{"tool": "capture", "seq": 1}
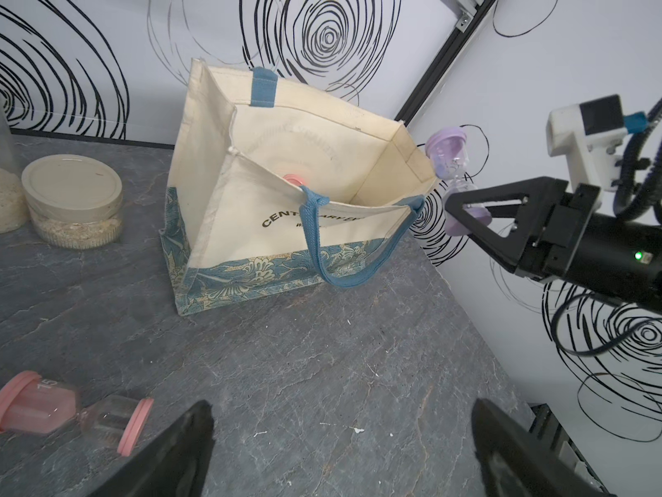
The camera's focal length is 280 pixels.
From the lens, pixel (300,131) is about 16 inches away.
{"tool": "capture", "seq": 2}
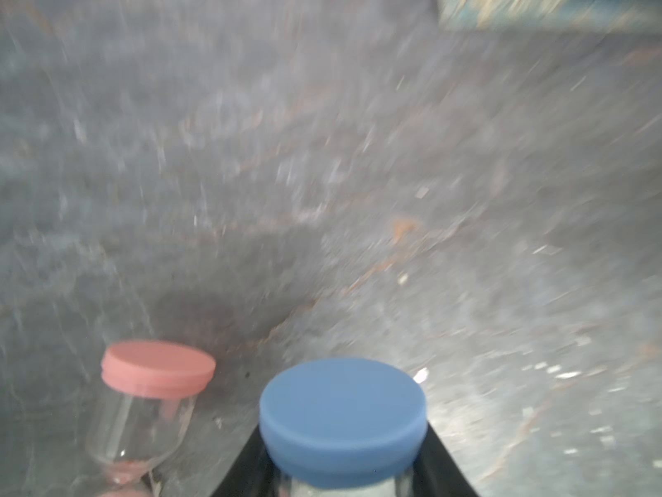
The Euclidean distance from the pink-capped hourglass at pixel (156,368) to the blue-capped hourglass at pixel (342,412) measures 3 inches.
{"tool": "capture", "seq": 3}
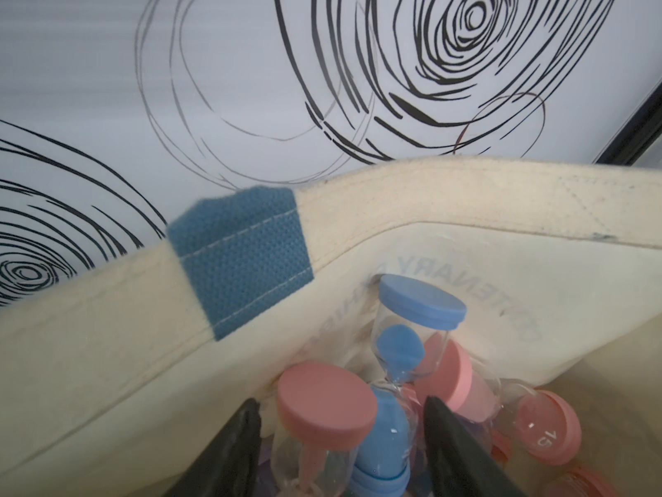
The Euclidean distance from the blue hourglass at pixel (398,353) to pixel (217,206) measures 4 inches.
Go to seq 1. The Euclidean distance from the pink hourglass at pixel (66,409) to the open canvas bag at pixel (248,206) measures 9 inches.
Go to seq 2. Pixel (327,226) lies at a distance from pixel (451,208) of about 3 inches.
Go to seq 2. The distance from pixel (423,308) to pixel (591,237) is 5 inches.
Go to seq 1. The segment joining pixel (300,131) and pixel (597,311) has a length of 25 inches.
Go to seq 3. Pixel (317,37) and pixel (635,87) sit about 16 inches from each other.
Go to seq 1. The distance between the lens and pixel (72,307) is 12 inches.
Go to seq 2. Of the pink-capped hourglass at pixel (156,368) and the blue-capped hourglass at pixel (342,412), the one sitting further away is the pink-capped hourglass.
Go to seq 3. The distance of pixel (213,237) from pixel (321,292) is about 2 inches.
